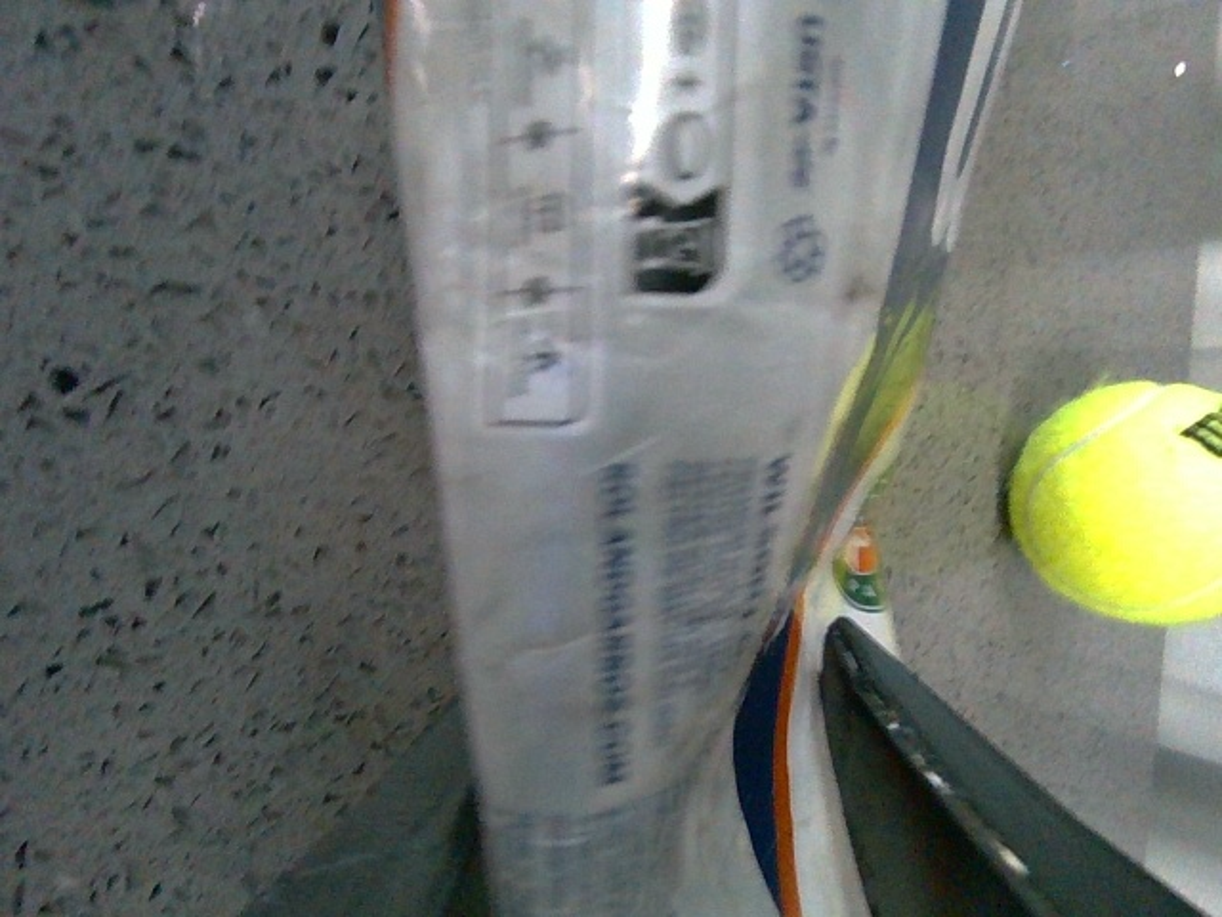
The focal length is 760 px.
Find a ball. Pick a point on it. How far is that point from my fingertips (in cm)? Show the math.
Where the fingertips would meet: at (671, 638), depth ≈ 10.0 cm
Ball: at (1117, 476), depth ≈ 18.9 cm
Ahead = object depth − fingertip depth = 18.9 − 10.0 = 8.9 cm
Right of the fingertips ≈ 11.9 cm
Down from the fingertips ≈ -2.0 cm
Total distance = √(ahead² + right² + down²) = √(8.9² + 11.9² + (-2.0)²) = 15.0 cm
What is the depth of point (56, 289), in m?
0.080
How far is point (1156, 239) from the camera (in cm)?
30.0
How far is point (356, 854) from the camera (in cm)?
6.1
